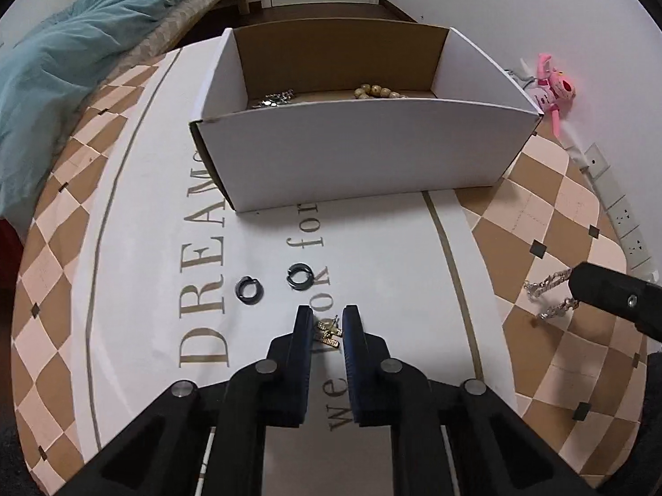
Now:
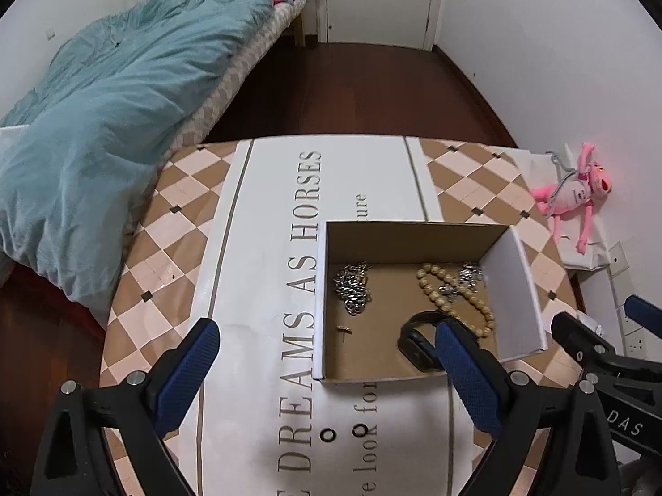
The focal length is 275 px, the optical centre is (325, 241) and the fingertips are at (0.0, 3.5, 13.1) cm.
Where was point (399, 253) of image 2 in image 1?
[327, 70]
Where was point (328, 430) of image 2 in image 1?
[249, 280]
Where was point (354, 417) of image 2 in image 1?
[288, 257]
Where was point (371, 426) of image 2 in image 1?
[317, 270]
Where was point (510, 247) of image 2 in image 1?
[456, 47]
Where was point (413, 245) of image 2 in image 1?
[346, 59]
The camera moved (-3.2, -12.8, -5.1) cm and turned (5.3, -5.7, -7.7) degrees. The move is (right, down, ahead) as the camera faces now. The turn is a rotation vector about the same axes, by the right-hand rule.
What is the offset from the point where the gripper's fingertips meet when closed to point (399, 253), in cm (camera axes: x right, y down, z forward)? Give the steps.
In image 1: (327, 70)
Lens distortion: too large to triangulate
Depth: about 25.2 cm
Right of the camera: about 6.9 cm
Down from the camera: about 1.0 cm
From the fingertips = (right, down, depth) - fingertips = (6.9, 1.0, 25.2) - (0.0, 3.5, 13.1) = (6.9, -2.5, 12.1) cm
Between the fingers? no
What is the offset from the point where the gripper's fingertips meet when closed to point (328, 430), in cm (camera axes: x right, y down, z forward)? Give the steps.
In image 1: (249, 280)
Lens distortion: too large to triangulate
Depth: about 19.0 cm
Right of the camera: about 0.3 cm
Down from the camera: about 15.7 cm
From the fingertips = (right, down, depth) - fingertips = (0.3, 15.7, 19.0) - (0.0, 3.5, 13.1) = (0.3, 12.2, 5.9) cm
Between the fingers? no
